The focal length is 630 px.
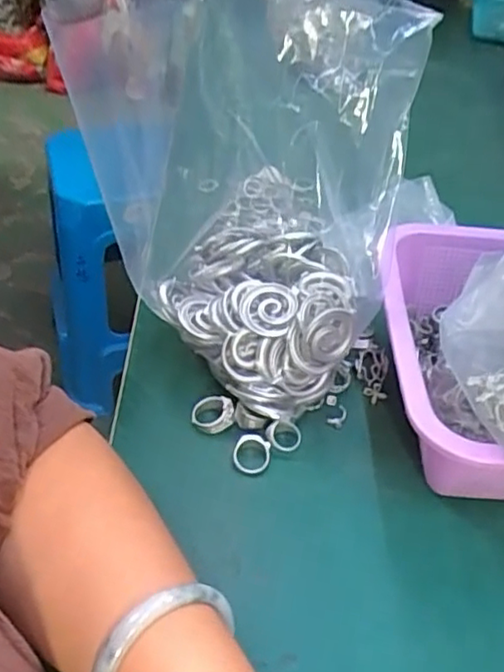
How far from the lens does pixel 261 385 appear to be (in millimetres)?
406

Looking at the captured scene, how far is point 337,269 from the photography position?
1.451 feet

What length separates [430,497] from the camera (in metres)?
0.39

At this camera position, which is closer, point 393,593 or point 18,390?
point 18,390

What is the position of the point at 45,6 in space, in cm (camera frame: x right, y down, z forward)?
(-70.1, -111.5, 225.1)

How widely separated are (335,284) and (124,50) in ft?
6.43

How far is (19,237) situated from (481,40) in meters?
1.31

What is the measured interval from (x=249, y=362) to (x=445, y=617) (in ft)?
0.62

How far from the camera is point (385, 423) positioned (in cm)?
43.4

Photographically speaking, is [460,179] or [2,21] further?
[2,21]

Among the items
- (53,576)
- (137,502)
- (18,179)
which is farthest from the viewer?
(18,179)

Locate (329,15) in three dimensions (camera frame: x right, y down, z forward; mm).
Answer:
(39, -158, 322)

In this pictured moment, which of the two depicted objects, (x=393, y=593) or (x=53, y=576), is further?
(x=393, y=593)

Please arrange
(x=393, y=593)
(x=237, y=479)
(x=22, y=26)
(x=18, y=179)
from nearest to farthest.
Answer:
(x=393, y=593), (x=237, y=479), (x=18, y=179), (x=22, y=26)

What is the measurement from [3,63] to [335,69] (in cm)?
240.0

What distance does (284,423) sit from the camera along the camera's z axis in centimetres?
40.9

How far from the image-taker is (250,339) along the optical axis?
40.4cm

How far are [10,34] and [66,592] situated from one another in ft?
8.12

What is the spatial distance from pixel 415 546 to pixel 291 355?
138mm

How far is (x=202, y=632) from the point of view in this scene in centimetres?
25.0

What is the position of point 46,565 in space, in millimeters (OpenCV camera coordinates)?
(-91, 102, 276)

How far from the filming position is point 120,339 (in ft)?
3.96

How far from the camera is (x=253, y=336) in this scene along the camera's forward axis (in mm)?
402
